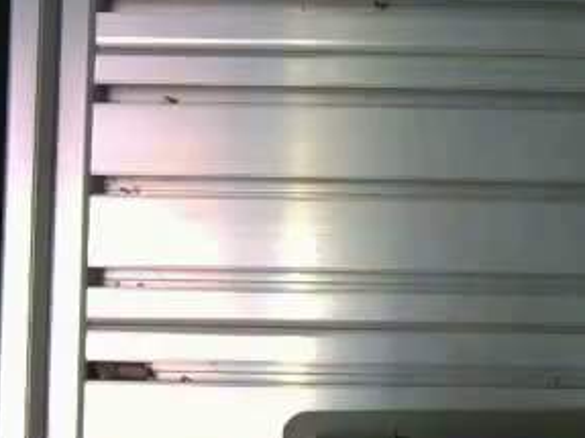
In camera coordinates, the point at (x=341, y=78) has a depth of 0.363 m.
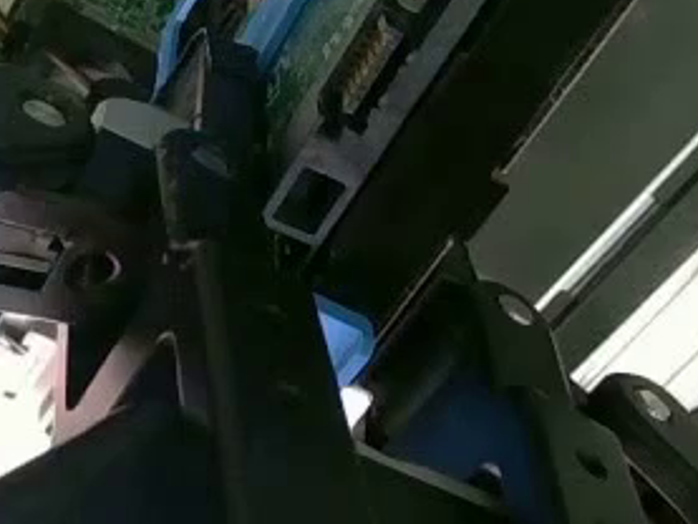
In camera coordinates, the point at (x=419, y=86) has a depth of 0.112 m.
